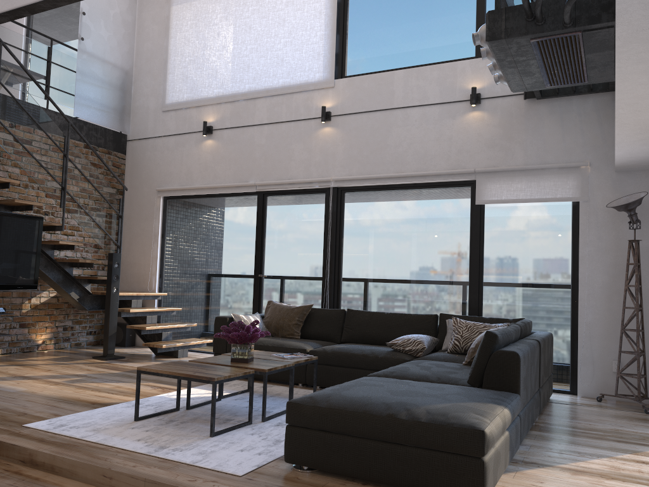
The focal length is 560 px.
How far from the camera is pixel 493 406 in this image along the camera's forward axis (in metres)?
2.81

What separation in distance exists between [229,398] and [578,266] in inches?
132

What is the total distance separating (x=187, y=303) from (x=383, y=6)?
4353 millimetres

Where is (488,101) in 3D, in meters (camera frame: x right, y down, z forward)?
(1.66, -1.52, 5.68)

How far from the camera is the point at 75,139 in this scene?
7.22m

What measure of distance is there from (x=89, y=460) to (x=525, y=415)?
2.50m

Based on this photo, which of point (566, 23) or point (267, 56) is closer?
point (566, 23)

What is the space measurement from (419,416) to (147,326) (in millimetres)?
4629

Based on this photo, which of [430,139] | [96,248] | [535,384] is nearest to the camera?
[535,384]

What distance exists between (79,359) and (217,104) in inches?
139

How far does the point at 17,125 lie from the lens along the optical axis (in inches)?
217

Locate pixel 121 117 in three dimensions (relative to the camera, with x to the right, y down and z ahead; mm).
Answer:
(-2824, -1869, 7814)

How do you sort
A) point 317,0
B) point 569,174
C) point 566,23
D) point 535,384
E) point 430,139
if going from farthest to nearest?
point 317,0 → point 430,139 → point 569,174 → point 535,384 → point 566,23

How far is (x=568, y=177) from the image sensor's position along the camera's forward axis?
528cm

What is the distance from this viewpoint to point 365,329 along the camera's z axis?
218 inches

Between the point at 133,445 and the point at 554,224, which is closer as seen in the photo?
the point at 133,445

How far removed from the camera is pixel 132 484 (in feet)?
8.74

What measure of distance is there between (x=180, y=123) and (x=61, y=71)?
1.58 m

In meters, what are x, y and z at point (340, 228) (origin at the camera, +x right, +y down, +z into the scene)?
(0.18, -0.27, 6.42)

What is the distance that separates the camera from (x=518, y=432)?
316cm

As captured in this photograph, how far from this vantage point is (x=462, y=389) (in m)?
3.20

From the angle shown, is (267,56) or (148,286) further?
(148,286)

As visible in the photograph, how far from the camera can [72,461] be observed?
2860 millimetres
